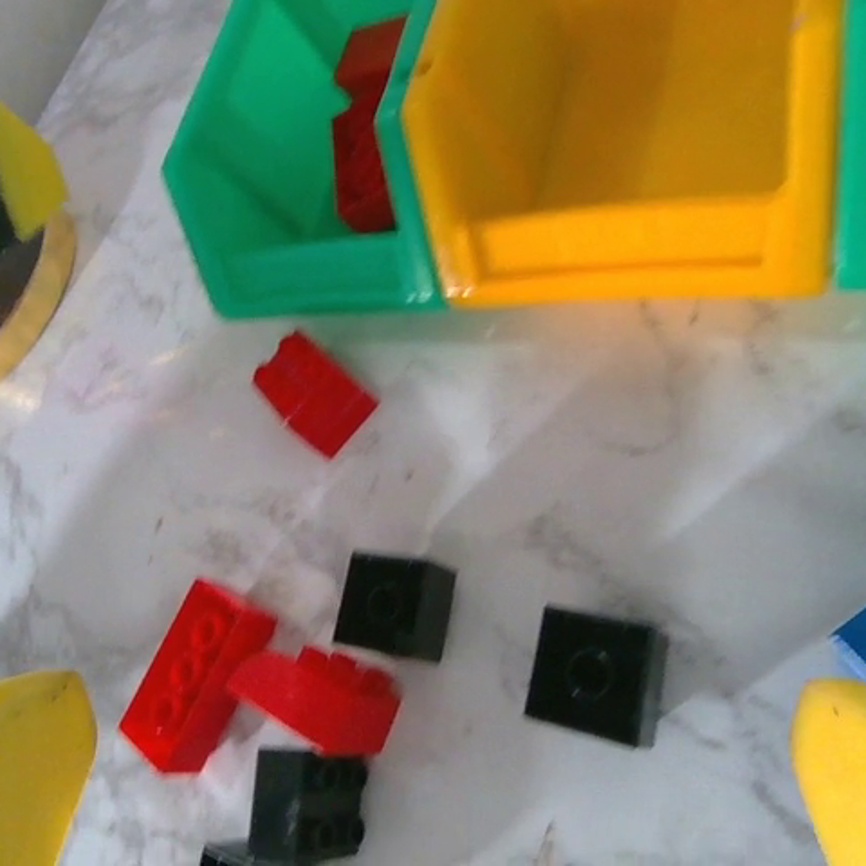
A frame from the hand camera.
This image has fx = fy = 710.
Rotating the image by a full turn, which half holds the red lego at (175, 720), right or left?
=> left
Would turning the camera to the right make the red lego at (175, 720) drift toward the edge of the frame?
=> yes
